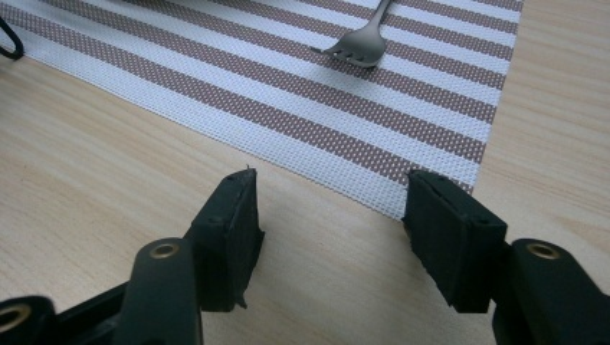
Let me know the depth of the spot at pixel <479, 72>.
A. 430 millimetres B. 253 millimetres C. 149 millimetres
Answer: C
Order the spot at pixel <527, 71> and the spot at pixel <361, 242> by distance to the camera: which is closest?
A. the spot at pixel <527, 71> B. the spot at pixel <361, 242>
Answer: B
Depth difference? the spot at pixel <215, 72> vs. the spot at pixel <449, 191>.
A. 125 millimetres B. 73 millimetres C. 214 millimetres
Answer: B
